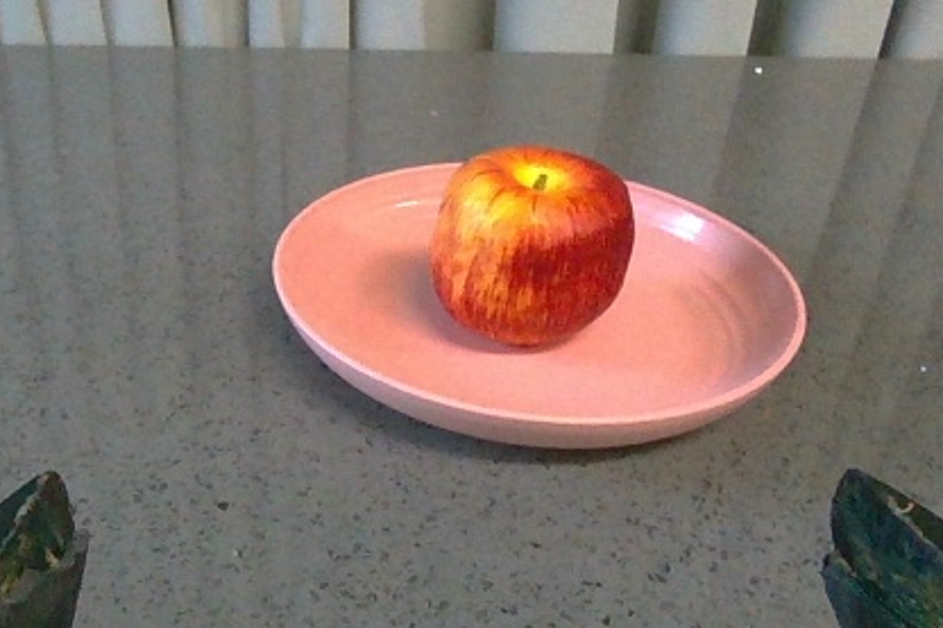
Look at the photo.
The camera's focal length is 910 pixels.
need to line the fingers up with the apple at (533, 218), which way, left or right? right
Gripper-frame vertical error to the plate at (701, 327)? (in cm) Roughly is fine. 11 centimetres down
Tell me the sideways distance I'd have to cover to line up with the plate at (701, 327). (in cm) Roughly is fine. 12 centimetres to the right
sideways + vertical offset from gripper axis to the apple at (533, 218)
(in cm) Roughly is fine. 5 centimetres to the right / 6 centimetres down
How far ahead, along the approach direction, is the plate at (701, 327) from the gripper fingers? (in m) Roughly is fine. roughly 0.21 metres
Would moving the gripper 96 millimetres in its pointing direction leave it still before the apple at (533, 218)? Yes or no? yes
